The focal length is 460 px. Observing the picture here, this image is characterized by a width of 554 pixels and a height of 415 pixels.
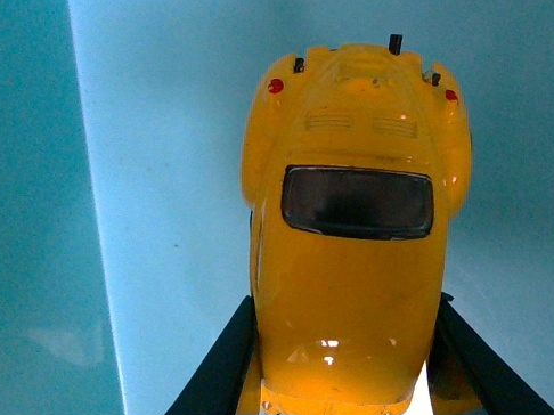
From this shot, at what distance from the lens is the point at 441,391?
8.2cm

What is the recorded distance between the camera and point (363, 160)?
77 mm

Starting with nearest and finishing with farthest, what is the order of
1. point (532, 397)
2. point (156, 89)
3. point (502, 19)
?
1. point (532, 397)
2. point (502, 19)
3. point (156, 89)

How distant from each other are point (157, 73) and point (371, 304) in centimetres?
10.5

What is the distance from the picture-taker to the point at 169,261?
0.154 meters

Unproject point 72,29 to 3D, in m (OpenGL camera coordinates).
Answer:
(-0.063, 0.055, -0.140)

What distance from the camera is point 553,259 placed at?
0.132m

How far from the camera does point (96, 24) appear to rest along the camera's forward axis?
0.146 metres

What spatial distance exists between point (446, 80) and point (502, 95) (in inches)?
2.08

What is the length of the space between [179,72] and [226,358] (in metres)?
0.099

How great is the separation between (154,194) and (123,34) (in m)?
0.052

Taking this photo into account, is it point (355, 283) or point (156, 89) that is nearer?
point (355, 283)

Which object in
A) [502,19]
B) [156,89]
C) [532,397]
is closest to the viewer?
[532,397]

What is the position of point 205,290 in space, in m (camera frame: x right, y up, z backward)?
(-0.024, -0.028, -0.153)

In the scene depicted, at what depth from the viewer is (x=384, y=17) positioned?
0.131 m

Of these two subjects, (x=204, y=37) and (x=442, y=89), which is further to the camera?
(x=204, y=37)

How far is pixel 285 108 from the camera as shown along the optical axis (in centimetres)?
8.7

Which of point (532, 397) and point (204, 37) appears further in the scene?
point (204, 37)

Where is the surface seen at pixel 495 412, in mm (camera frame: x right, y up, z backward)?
(33, -31, -67)

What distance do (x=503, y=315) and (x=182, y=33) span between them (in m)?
0.133

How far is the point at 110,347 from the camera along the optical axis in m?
0.162

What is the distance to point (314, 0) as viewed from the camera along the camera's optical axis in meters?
0.132

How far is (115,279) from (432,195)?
0.119 meters
